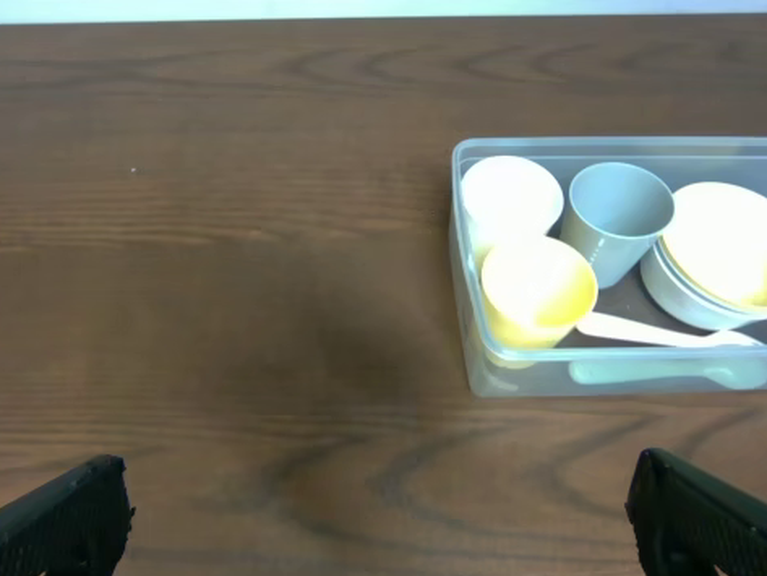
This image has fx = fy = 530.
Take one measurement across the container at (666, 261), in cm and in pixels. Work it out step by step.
Physical span ≈ 19.6 cm
Edges: (665, 138), (668, 391)
Span in pixels = √((668 − 665)² + (391 − 138)²) = 253 px
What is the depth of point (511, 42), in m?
0.63
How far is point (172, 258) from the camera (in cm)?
45.8
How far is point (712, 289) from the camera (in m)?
0.38
